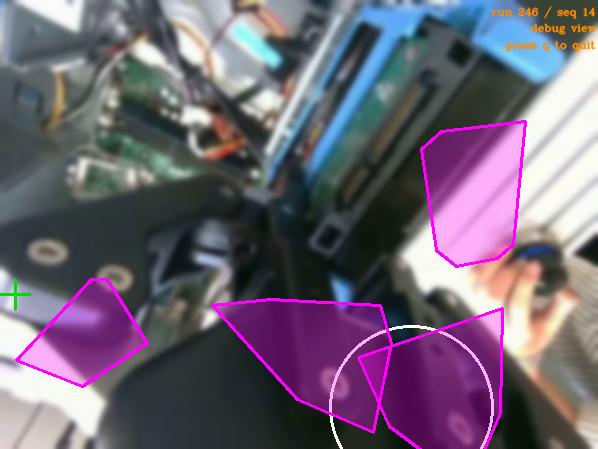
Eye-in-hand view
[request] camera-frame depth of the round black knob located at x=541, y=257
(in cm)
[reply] About 41 cm.
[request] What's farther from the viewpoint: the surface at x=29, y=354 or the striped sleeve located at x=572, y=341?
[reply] The striped sleeve located at x=572, y=341.
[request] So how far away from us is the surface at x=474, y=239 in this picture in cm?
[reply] About 44 cm.
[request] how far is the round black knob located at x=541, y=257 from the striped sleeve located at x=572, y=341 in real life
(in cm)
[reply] About 42 cm.
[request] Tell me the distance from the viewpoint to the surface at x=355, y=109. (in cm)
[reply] About 14 cm.
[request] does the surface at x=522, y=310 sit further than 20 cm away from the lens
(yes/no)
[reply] Yes.
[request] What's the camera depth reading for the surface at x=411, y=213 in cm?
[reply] About 12 cm.
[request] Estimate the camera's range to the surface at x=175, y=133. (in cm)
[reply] About 34 cm.
